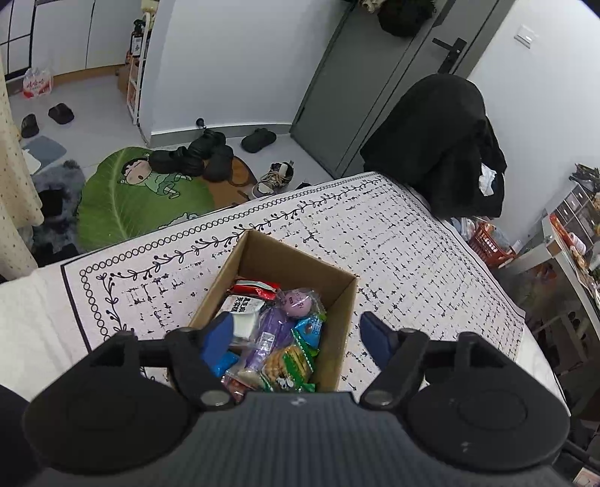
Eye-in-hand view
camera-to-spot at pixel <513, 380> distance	5.3 cm
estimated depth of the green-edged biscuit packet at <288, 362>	26.9 cm
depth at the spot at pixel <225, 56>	101.4 cm
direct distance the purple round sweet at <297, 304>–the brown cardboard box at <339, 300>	6.0 cm
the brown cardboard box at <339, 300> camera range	35.6 cm
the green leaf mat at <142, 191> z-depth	96.9 cm
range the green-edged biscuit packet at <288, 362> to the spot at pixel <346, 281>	12.6 cm
